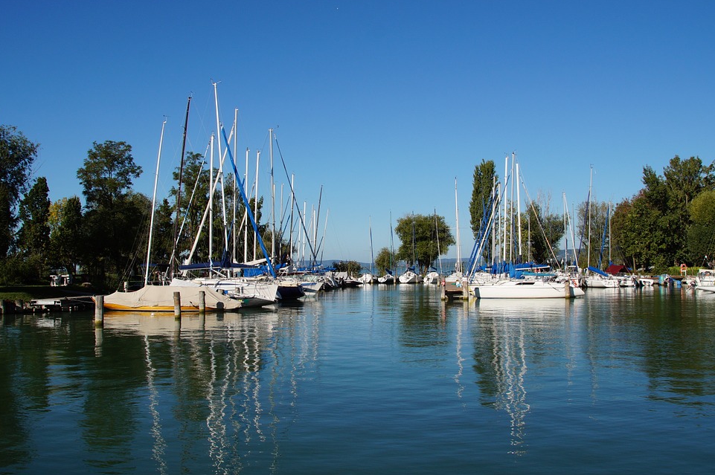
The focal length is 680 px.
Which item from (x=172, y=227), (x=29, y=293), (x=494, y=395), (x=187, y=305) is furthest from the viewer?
(x=172, y=227)

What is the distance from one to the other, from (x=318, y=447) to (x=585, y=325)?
26910mm

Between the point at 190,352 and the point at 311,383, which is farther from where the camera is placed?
the point at 190,352

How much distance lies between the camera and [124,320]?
42.3 m

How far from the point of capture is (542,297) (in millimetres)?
57398

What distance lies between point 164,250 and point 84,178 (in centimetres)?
1198

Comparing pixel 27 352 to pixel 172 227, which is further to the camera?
pixel 172 227

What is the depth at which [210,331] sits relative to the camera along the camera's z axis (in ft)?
115

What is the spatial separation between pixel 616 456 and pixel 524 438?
1.83 meters

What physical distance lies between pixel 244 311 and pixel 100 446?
3639cm

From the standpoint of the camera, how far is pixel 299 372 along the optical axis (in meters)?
21.9

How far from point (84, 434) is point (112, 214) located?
198 feet

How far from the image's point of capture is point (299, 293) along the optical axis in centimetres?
6408

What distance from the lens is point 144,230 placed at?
75950mm

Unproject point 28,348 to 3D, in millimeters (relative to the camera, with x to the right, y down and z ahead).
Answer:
(-14011, 4721, 29035)

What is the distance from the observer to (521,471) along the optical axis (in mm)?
11563

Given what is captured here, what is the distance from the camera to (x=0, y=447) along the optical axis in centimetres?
1346

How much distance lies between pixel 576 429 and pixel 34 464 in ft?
34.9

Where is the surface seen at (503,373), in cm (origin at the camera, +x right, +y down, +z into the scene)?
(459, 428, 2132)

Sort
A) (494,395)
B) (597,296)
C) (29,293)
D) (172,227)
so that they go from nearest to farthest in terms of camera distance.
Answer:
(494,395) → (29,293) → (597,296) → (172,227)

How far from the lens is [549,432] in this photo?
1406 cm

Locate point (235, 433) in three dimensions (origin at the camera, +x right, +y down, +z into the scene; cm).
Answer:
(-255, 410, 1423)

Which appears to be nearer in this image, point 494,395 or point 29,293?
point 494,395
